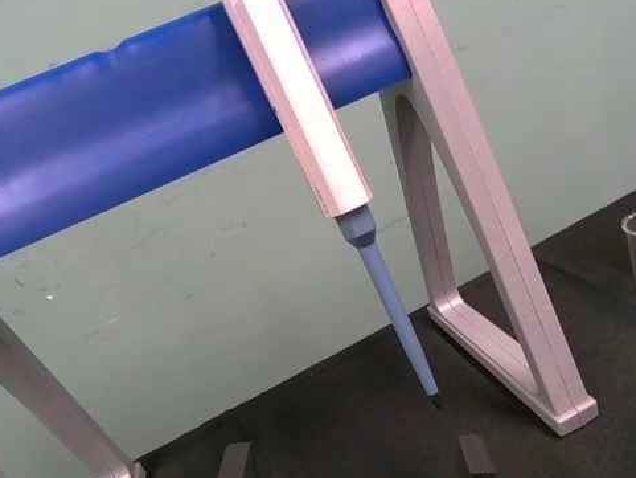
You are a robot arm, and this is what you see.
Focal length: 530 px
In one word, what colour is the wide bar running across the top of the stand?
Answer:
Blue
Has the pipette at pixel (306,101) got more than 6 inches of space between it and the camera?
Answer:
yes
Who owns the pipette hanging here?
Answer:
I can't tell who owns it from the photo.
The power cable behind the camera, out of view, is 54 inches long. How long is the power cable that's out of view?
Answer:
54 inches
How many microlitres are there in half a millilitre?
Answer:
500 microlitres
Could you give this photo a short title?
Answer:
Pipette hanging on a stand
